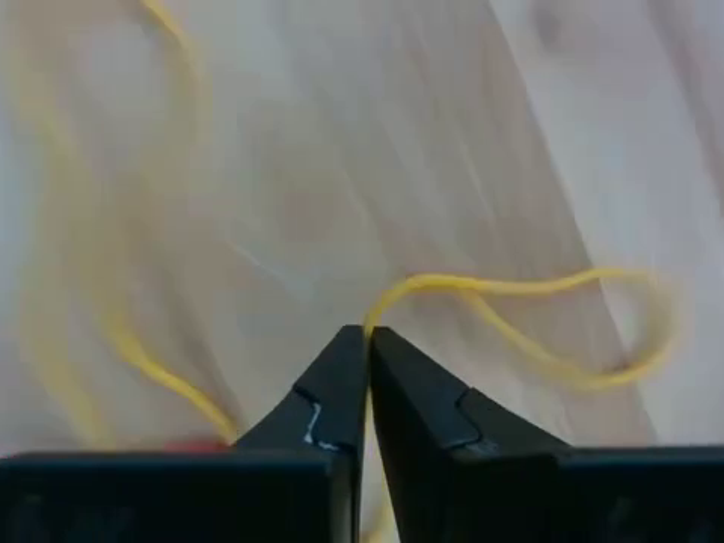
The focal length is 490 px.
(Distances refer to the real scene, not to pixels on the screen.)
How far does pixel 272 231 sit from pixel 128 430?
0.061m

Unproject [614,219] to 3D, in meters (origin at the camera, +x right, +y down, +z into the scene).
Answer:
(0.060, -0.012, 0.120)

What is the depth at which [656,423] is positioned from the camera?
13.1 cm

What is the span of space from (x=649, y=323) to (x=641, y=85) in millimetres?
57

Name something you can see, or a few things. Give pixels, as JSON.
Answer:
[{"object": "yellow rubber band", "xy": [531, 294]}]

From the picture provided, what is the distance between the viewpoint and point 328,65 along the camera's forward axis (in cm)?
10.7

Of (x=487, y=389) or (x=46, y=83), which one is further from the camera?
(x=487, y=389)

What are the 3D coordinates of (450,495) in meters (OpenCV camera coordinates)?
(0.011, 0.028, 0.063)

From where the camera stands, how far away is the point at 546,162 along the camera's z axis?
116 mm

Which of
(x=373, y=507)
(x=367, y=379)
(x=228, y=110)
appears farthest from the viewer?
(x=373, y=507)

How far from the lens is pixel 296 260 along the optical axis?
0.375 ft

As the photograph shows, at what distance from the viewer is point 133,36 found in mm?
102

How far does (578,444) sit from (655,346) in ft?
0.103

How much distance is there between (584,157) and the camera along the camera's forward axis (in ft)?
0.382

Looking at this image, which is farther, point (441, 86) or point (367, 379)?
point (441, 86)

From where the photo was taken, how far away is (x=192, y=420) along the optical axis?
4.69 inches

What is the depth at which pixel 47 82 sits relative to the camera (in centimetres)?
10.2

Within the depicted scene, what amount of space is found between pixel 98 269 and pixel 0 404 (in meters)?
0.043
